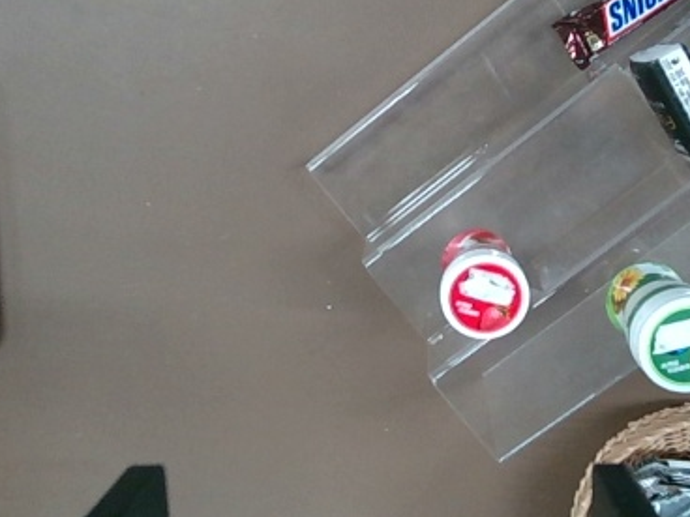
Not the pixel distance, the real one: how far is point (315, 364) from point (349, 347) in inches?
approximately 1.3 inches
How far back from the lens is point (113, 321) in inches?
approximately 25.3 inches
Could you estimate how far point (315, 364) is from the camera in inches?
approximately 24.9 inches
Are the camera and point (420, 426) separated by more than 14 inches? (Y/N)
Y
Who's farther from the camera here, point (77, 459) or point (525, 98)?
point (77, 459)
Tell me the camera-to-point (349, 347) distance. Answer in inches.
approximately 24.7 inches
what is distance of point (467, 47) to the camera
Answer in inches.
approximately 21.7 inches
